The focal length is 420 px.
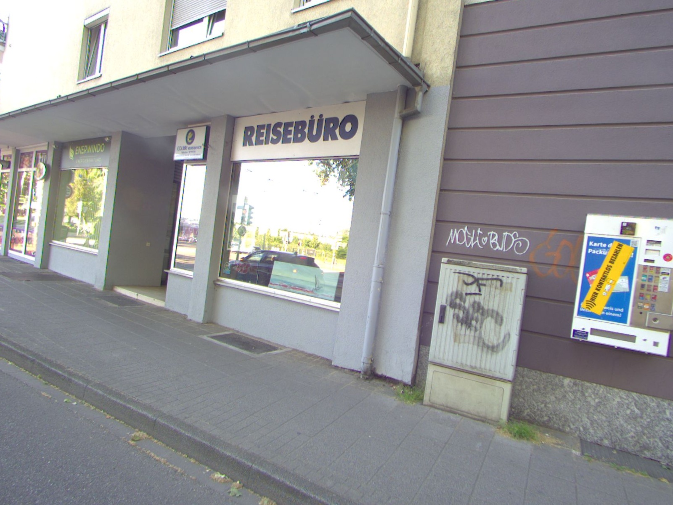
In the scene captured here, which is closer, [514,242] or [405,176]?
[514,242]

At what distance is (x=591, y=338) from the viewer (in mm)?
3407

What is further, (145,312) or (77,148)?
(77,148)

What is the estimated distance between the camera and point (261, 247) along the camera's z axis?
29.1 feet

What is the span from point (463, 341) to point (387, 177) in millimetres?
1886

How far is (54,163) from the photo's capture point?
1068 centimetres

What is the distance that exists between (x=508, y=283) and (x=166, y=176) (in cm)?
801

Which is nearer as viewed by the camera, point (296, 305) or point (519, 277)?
point (519, 277)

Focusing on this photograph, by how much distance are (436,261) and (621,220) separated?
64.1 inches

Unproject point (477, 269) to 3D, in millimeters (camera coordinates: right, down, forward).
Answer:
(1295, 154, 3797)

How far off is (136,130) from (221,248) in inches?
138

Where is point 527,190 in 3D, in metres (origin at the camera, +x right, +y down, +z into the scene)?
(1.83, -0.57, 3.98)

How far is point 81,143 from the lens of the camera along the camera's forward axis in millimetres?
9985

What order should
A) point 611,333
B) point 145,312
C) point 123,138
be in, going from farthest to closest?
point 123,138, point 145,312, point 611,333

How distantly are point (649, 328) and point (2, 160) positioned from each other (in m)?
17.2

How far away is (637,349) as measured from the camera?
10.7ft

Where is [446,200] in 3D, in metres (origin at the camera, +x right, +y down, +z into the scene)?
(1.15, -0.52, 4.31)

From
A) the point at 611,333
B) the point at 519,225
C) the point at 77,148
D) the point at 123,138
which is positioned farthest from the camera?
the point at 77,148

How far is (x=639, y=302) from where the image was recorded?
328cm

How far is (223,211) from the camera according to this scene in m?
6.57

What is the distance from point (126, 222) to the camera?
873cm

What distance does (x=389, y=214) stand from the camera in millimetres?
4503

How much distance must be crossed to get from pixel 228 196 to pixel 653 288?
5.48m
